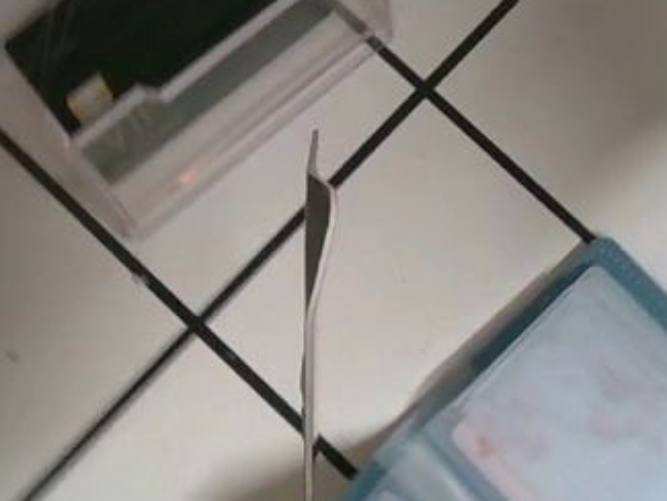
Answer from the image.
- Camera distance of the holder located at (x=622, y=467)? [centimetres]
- Depth: 22.9 cm.
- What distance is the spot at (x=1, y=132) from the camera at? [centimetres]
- Maybe 23.4 cm.
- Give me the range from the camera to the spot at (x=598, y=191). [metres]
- Roughly 0.252 m from the viewpoint.
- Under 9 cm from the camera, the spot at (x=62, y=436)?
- no
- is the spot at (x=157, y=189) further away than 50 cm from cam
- no
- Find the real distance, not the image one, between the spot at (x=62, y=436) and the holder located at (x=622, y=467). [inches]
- approx 6.1 in
